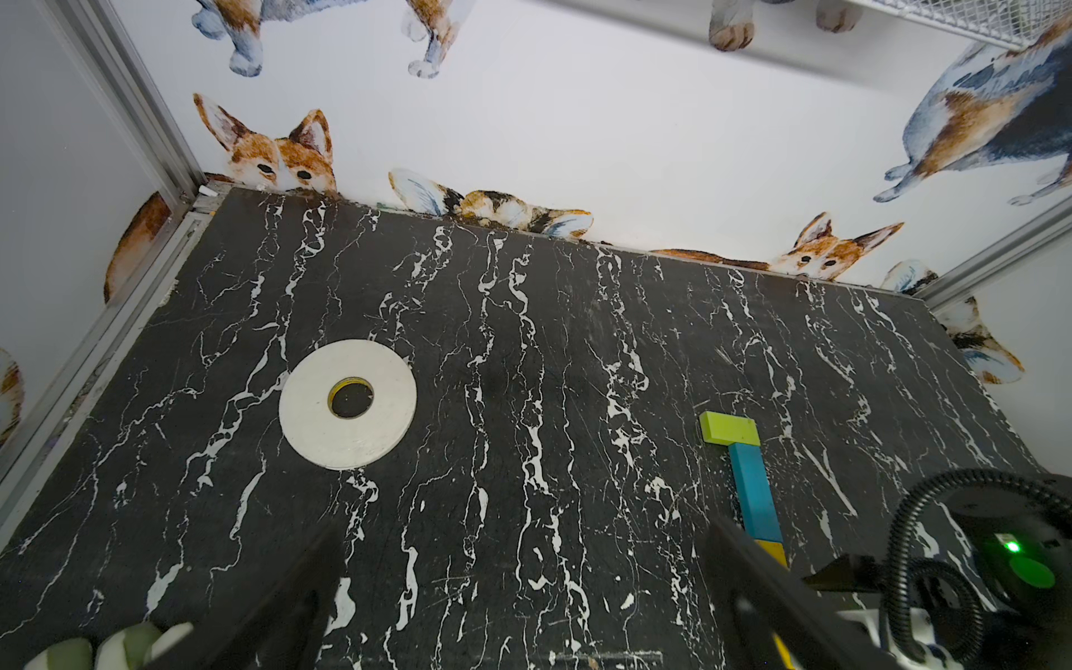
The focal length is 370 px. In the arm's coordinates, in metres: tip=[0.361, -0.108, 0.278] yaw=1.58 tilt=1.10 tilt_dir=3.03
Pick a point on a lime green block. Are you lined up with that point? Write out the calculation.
Lime green block: pixel (727, 429)
Where the gripper would land, going straight down: (451, 590)
Error right in the image ≈ 0.285 m
Error up in the image ≈ 0.140 m
Image right, in the arm's axes = (cos(yaw), sin(yaw)) = (cos(1.58), sin(1.58)) = (-0.009, 1.000)
Image up, in the arm's axes = (-sin(yaw), cos(yaw)) = (-1.000, -0.009)
Move = error right · image right + error up · image up = 0.285 · (-0.009, 1.000) + 0.140 · (-1.000, -0.009) = (-0.143, 0.284) m
New position = tip + move = (0.361, -0.108) + (-0.143, 0.284) = (0.218, 0.176) m
Distance to move = √((-0.143)² + 0.284²) = 0.318 m
Lined up (within 0.02 m)? 0.318 ≥ 0.02, so no
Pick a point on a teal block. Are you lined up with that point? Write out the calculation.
Teal block: pixel (750, 470)
Where the gripper would land, going straight down: (451, 590)
Error right in the image ≈ 0.295 m
Error up in the image ≈ 0.097 m
Image right, in the arm's axes = (cos(yaw), sin(yaw)) = (cos(1.58), sin(1.58)) = (-0.009, 1.000)
Image up, in the arm's axes = (-sin(yaw), cos(yaw)) = (-1.000, -0.009)
Move = error right · image right + error up · image up = 0.295 · (-0.009, 1.000) + 0.097 · (-1.000, -0.009) = (-0.100, 0.294) m
New position = tip + move = (0.361, -0.108) + (-0.100, 0.294) = (0.261, 0.186) m
Distance to move = √((-0.100)² + 0.294²) = 0.311 m
Lined up (within 0.02 m)? 0.311 ≥ 0.02, so no
